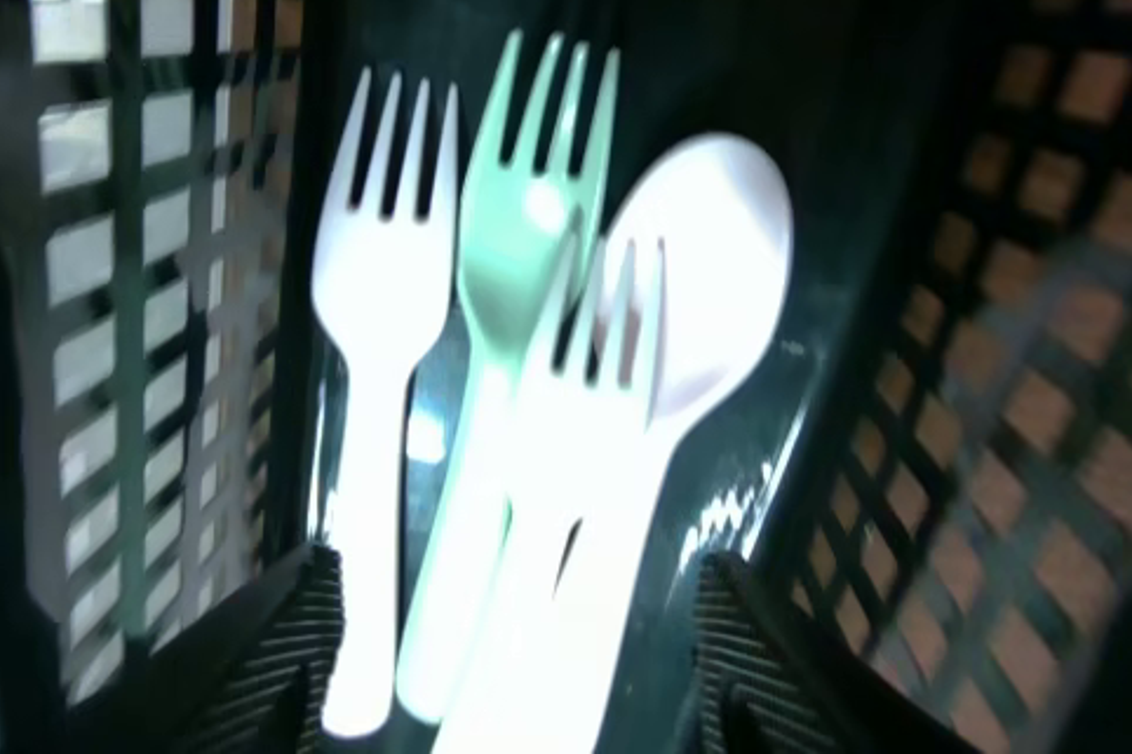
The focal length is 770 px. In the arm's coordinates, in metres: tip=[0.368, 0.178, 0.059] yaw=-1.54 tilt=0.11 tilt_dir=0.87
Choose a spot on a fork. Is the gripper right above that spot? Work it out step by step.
Fork: at (383, 257)
Spot straight below the gripper: (537, 429)
Gap right in the image ≈ -0.029 m
Gap up in the image ≈ 0.029 m
Image right, in the arm's axes = (cos(yaw), sin(yaw)) = (cos(-1.54), sin(-1.54)) = (0.031, -1.000)
Image up, in the arm's axes = (-sin(yaw), cos(yaw)) = (1.000, 0.031)
Move = gap right × image right + gap up × image up = -0.029 × (0.031, -1.000) + 0.029 × (1.000, 0.031) = (0.028, 0.030) m
Goal = tip + move = (0.368, 0.178) + (0.028, 0.030) = (0.396, 0.208) m
Length of the move = √(0.028² + 0.030²) = 0.041 m
Lined up (within 0.02 m)? 0.041 ≥ 0.02, so no
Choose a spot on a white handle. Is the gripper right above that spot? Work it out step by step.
White handle: at (461, 557)
Spot straight below the gripper: (537, 429)
Gap right in the image ≈ -0.016 m
Gap up in the image ≈ -0.037 m
Image right, in the arm's axes = (cos(yaw), sin(yaw)) = (cos(-1.54), sin(-1.54)) = (0.031, -1.000)
Image up, in the arm's axes = (-sin(yaw), cos(yaw)) = (1.000, 0.031)
Move = gap right × image right + gap up × image up = -0.016 × (0.031, -1.000) + (-0.037) × (1.000, 0.031) = (-0.037, 0.015) m
Goal = tip + move = (0.368, 0.178) + (-0.037, 0.015) = (0.331, 0.193) m
Length of the move = √((-0.037)² + 0.015²) = 0.040 m
Lined up (within 0.02 m)? 0.040 ≥ 0.02, so no
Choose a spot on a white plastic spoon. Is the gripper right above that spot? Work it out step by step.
White plastic spoon: at (705, 205)
Spot straight below the gripper: (537, 429)
Gap right in the image ≈ 0.027 m
Gap up in the image ≈ 0.041 m
Image right, in the arm's axes = (cos(yaw), sin(yaw)) = (cos(-1.54), sin(-1.54)) = (0.031, -1.000)
Image up, in the arm's axes = (-sin(yaw), cos(yaw)) = (1.000, 0.031)
Move = gap right × image right + gap up × image up = 0.027 × (0.031, -1.000) + 0.041 × (1.000, 0.031) = (0.042, -0.026) m
Goal = tip + move = (0.368, 0.178) + (0.042, -0.026) = (0.410, 0.152) m
Length of the move = √(0.042² + (-0.026)²) = 0.049 m
Lined up (within 0.02 m)? 0.049 ≥ 0.02, so no
